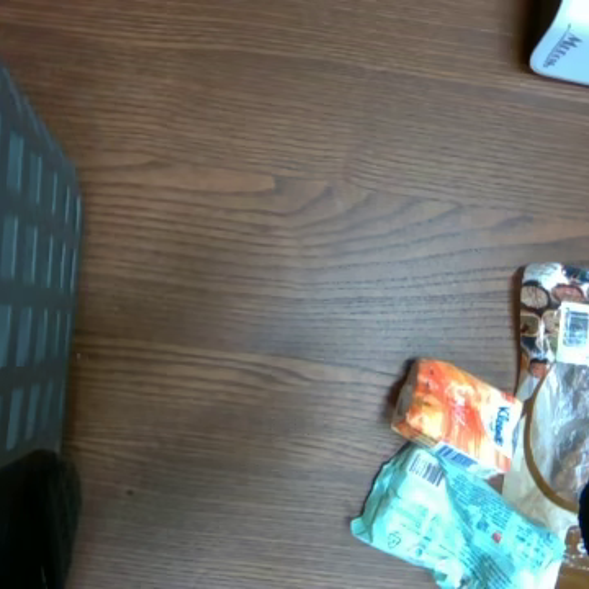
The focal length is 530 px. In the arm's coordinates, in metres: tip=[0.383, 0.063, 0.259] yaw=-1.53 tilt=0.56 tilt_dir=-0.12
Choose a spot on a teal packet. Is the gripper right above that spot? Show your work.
Teal packet: pixel (439, 521)
Spot straight below the gripper: (285, 383)
Offset right in the picture ≈ 0.101 m
Offset up in the picture ≈ -0.087 m
Picture right, in the arm's axes = (cos(yaw), sin(yaw)) = (cos(-1.53), sin(-1.53)) = (0.041, -0.999)
Picture up, in the arm's axes = (-sin(yaw), cos(yaw)) = (0.999, 0.041)
Move = offset right × picture right + offset up × picture up = 0.101 × (0.041, -0.999) + (-0.087) × (0.999, 0.041) = (-0.083, -0.104) m
New position = tip + move = (0.383, 0.063) + (-0.083, -0.104) = (0.300, -0.041) m
Length of the move = √((-0.083)² + (-0.104)²) = 0.133 m
Lined up (within 0.02 m)? 0.133 ≥ 0.02, so no
